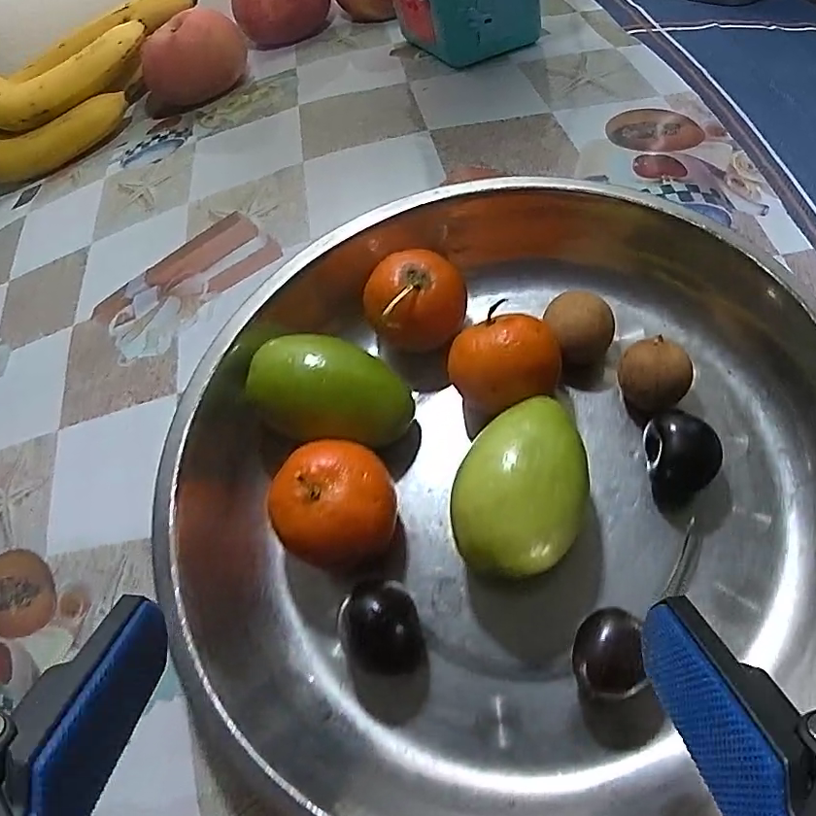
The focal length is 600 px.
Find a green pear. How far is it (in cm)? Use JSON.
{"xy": [519, 488], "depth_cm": 15.6}
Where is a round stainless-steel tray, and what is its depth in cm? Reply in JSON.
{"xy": [470, 777], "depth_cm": 15.5}
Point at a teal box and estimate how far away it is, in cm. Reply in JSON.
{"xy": [464, 1], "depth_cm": 26.6}
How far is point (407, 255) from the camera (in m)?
0.205
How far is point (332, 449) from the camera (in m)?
0.179
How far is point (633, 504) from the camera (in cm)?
18.3
